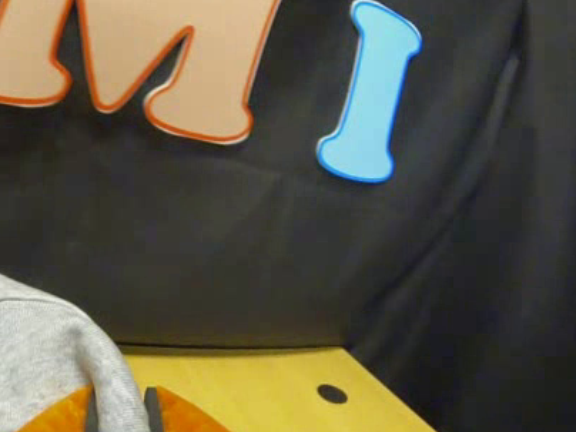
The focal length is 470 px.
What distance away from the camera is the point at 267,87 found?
49.5cm

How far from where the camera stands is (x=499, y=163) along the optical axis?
0.823m

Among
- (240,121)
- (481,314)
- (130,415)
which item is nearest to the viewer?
(130,415)

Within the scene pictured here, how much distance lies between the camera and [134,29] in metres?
0.375

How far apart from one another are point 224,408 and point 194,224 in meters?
0.252

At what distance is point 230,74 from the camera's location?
1.490 ft

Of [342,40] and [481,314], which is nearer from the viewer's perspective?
[342,40]

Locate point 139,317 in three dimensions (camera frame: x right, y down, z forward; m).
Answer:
(-0.170, 0.138, 0.507)

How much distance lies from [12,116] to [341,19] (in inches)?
16.16

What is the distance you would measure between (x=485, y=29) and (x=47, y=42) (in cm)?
73.4

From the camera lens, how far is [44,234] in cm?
41.3

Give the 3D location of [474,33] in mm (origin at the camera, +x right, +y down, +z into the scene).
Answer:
(356, -342, 706)

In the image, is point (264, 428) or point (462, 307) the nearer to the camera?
point (264, 428)

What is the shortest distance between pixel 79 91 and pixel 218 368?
1.409 ft

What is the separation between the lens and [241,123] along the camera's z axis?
1.602ft

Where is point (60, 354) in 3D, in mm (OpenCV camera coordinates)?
(-76, 57, 138)

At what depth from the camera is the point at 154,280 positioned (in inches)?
19.63

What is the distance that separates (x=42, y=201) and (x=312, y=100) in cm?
33.9

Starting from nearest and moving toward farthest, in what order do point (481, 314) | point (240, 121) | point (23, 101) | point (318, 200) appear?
point (23, 101) < point (240, 121) < point (318, 200) < point (481, 314)

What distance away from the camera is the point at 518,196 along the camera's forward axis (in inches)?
31.35

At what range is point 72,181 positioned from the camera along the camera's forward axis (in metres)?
0.407

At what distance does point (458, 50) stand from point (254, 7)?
417 millimetres

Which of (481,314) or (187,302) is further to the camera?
(481,314)
